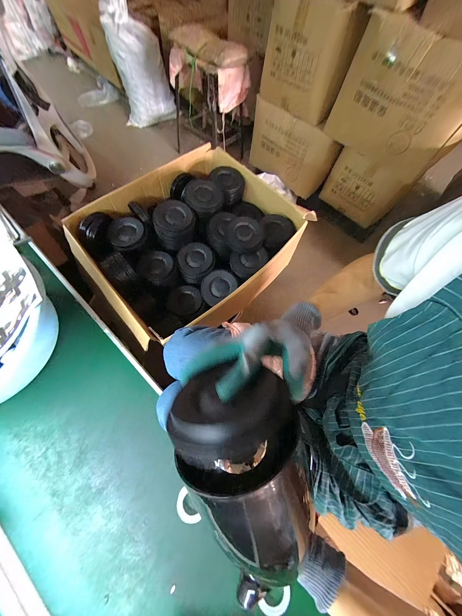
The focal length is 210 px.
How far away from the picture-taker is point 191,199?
0.671 metres

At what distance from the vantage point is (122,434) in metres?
0.438

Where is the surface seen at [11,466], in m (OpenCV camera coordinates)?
(-0.422, 0.305, 0.400)

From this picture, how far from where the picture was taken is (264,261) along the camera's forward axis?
2.181ft

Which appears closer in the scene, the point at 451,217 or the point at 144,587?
the point at 451,217

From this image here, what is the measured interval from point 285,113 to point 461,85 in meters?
0.874

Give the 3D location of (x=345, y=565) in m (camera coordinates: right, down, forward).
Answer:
(0.141, 0.318, 0.256)

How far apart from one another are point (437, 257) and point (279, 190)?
1.800 m

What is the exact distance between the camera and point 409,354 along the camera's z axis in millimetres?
225

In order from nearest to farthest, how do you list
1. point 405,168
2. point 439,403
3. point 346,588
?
point 439,403
point 346,588
point 405,168

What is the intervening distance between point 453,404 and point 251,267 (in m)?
0.536

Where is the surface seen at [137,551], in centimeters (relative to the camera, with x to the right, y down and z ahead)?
(-16.5, 43.1, 36.7)

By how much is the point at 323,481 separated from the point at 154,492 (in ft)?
1.036

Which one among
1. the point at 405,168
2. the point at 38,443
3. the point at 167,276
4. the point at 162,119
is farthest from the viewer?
the point at 162,119

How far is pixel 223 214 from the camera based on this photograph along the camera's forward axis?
0.677 metres

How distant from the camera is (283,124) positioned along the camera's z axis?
4.451 ft

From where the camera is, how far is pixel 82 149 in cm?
119.5

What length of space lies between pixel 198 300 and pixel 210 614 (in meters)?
0.642

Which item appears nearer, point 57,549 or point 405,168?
point 57,549

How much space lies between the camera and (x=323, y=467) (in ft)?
1.177

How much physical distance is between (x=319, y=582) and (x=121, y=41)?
307.3 cm

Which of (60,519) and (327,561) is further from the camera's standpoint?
(60,519)

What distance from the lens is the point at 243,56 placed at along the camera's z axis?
1.321 metres
